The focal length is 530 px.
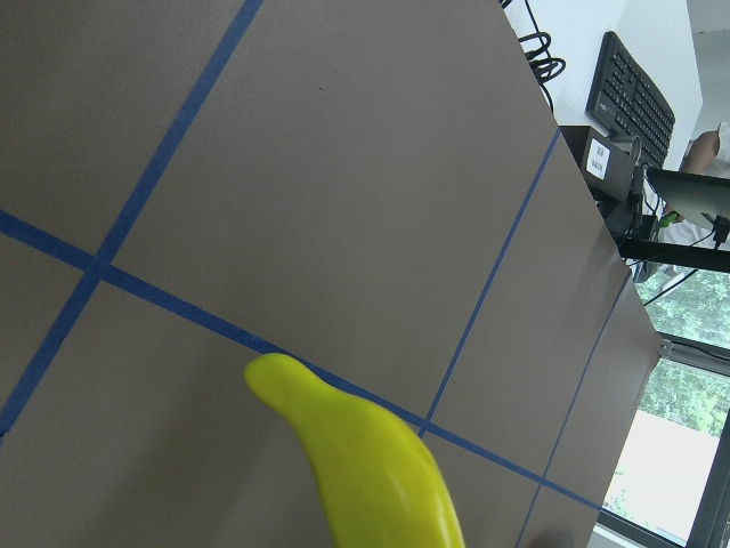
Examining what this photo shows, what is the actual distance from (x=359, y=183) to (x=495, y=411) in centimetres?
40.4

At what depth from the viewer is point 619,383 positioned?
106.1 cm

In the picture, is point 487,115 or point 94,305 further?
point 487,115

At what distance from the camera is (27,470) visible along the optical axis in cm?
29.9

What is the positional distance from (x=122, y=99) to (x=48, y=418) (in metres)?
0.19

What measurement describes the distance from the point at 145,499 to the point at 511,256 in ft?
1.54

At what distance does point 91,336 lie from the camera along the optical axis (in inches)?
12.19

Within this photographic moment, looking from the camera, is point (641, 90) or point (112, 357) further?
point (641, 90)

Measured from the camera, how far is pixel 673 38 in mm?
1172

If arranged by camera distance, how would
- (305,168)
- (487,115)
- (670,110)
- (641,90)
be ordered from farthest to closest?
(670,110), (641,90), (487,115), (305,168)

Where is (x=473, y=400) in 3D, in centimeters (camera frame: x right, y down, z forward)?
(13.4, 15.2, 65.0)

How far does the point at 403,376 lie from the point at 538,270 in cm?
27.8

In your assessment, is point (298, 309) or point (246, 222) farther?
point (298, 309)

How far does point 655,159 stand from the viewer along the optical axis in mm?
1189

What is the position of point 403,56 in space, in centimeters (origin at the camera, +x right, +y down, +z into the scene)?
(3.2, -18.4, 44.3)

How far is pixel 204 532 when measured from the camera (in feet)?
1.31

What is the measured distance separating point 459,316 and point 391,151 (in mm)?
216

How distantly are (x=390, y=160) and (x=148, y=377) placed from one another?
0.26 meters

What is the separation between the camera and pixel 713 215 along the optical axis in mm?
930

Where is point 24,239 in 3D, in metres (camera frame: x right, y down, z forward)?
(-0.178, -0.019, 0.275)

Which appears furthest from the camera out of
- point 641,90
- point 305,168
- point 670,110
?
point 670,110

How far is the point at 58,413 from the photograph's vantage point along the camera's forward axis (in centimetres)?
30.5

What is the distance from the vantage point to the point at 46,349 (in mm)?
294
